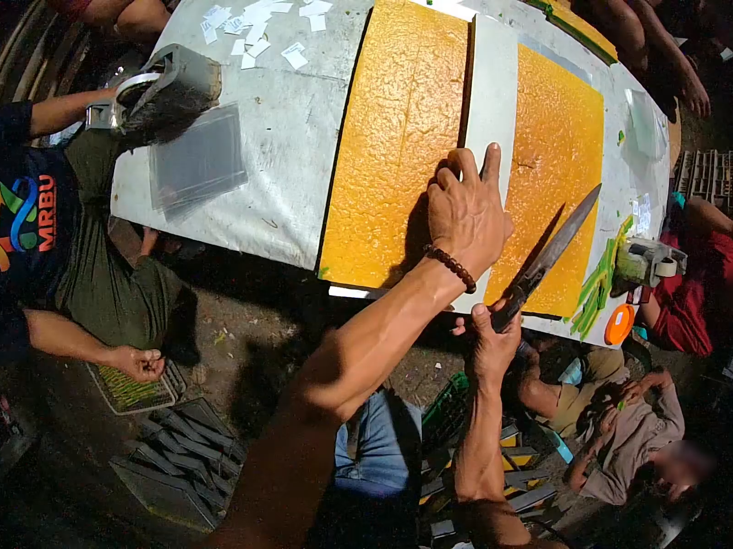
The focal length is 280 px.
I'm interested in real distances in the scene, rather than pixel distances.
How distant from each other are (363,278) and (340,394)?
0.509 ft

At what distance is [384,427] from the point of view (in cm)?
59.3

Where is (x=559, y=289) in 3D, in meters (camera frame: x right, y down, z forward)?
(0.312, 0.024, 0.378)

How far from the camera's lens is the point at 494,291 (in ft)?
1.231

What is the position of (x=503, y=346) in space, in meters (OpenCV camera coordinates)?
(0.181, 0.096, 0.333)

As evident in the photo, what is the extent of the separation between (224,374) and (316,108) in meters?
1.143

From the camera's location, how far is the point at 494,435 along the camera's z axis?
320mm

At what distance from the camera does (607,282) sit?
40.5 cm

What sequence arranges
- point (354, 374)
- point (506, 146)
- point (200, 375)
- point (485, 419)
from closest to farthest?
point (354, 374) < point (506, 146) < point (485, 419) < point (200, 375)

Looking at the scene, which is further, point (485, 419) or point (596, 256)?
point (596, 256)

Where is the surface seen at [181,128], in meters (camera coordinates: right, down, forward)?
(-0.264, -0.207, 0.297)

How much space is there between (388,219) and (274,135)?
187mm

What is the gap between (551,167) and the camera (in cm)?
33.5

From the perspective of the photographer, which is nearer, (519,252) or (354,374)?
(354,374)

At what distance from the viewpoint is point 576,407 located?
69.6 cm

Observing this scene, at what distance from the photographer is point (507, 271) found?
1.208 ft

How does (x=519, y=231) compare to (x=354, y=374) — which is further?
(x=519, y=231)

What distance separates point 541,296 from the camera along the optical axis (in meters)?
0.379

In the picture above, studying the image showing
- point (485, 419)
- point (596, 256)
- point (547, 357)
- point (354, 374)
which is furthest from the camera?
point (547, 357)

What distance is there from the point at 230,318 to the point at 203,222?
0.803m

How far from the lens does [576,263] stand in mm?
372

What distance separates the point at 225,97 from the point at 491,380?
52.8cm

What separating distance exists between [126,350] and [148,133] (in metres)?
0.405
